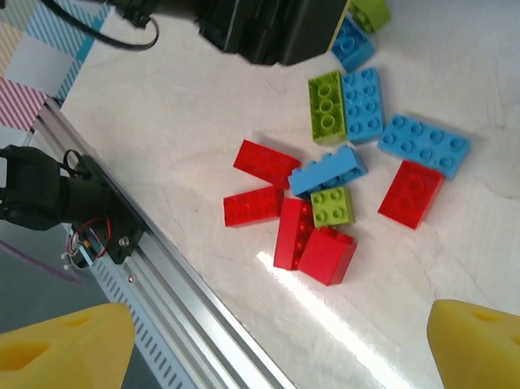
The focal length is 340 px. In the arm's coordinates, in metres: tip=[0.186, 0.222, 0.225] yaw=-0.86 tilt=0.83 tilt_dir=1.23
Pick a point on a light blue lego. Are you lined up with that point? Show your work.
Light blue lego: at (432, 146)
Spot straight below the gripper: (404, 288)
Offset right in the image ~ 0.034 m
Offset up in the image ~ 0.109 m
Image right, in the arm's axes = (cos(yaw), sin(yaw)) = (cos(-0.86), sin(-0.86)) = (0.652, -0.758)
Image up, in the arm's axes = (-sin(yaw), cos(yaw)) = (0.758, 0.652)
Move = offset right * image right + offset up * image up = 0.034 * (0.652, -0.758) + 0.109 * (0.758, 0.652) = (0.105, 0.045) m
New position = tip + move = (0.186, 0.222) + (0.105, 0.045) = (0.291, 0.267) m
Distance to move = sqrt(0.105**2 + 0.045**2) = 0.114 m
Lined up (within 0.02 m)? 0.114 >= 0.02, so no
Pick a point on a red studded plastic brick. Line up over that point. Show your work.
Red studded plastic brick: at (415, 185)
Spot straight below the gripper: (404, 288)
Offset right in the image ~ 0.019 m
Offset up in the image ~ 0.079 m
Image right, in the arm's axes = (cos(yaw), sin(yaw)) = (cos(-0.86), sin(-0.86)) = (0.652, -0.758)
Image up, in the arm's axes = (-sin(yaw), cos(yaw)) = (0.758, 0.652)
Move = offset right * image right + offset up * image up = 0.019 * (0.652, -0.758) + 0.079 * (0.758, 0.652) = (0.072, 0.037) m
New position = tip + move = (0.186, 0.222) + (0.072, 0.037) = (0.258, 0.259) m
Distance to move = sqrt(0.072**2 + 0.037**2) = 0.081 m
Lined up to begin with (within 0.02 m)? 0.081 >= 0.02, so no
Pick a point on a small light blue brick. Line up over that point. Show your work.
Small light blue brick: at (353, 48)
Spot straight below the gripper: (404, 288)
Offset right in the image ~ -0.020 m
Offset up in the image ~ 0.215 m
Image right, in the arm's axes = (cos(yaw), sin(yaw)) = (cos(-0.86), sin(-0.86)) = (0.652, -0.758)
Image up, in the arm's axes = (-sin(yaw), cos(yaw)) = (0.758, 0.652)
Move = offset right * image right + offset up * image up = -0.020 * (0.652, -0.758) + 0.215 * (0.758, 0.652) = (0.150, 0.155) m
New position = tip + move = (0.186, 0.222) + (0.150, 0.155) = (0.336, 0.377) m
Distance to move = sqrt(0.150**2 + 0.155**2) = 0.216 m
Lined up to begin with (within 0.02 m)? 0.216 >= 0.02, so no
